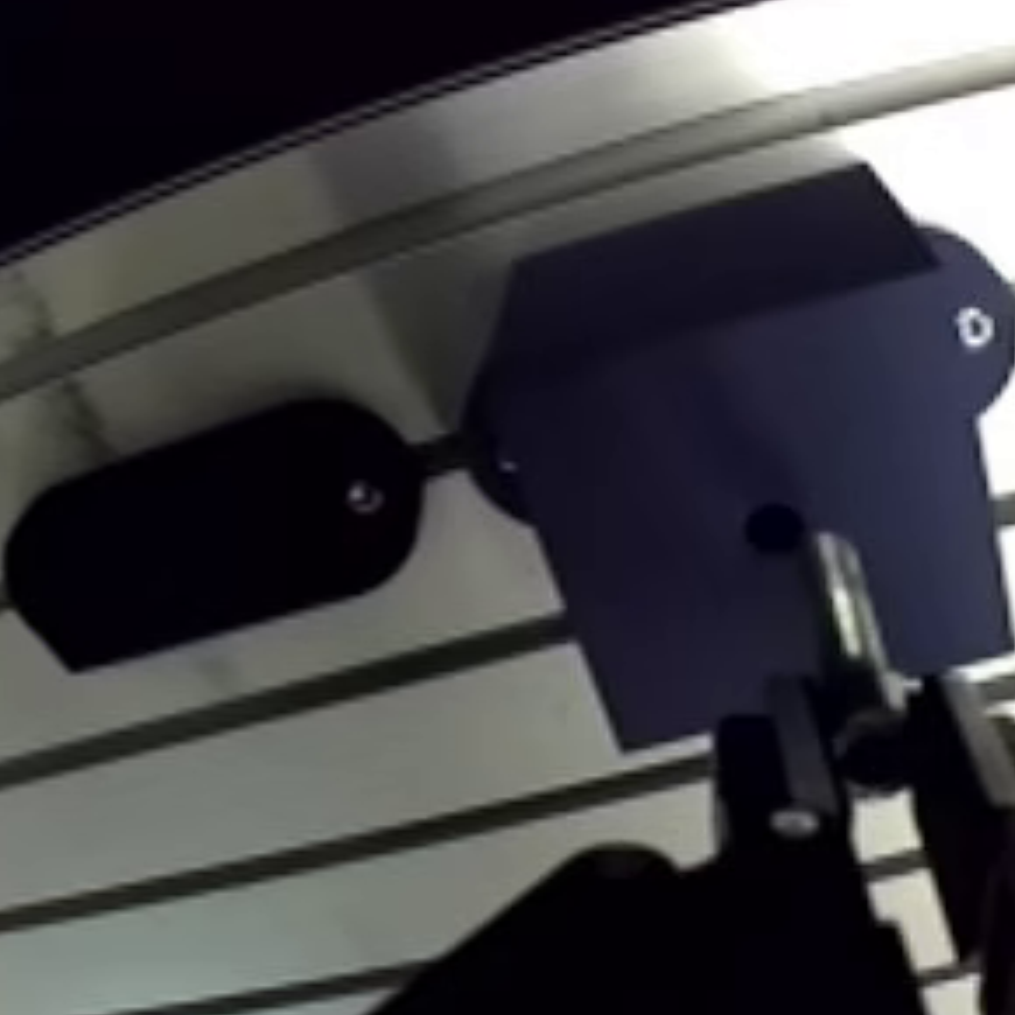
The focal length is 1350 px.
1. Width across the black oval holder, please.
It's about 1.8 inches across.
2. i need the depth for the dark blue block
Around 8.4 inches.
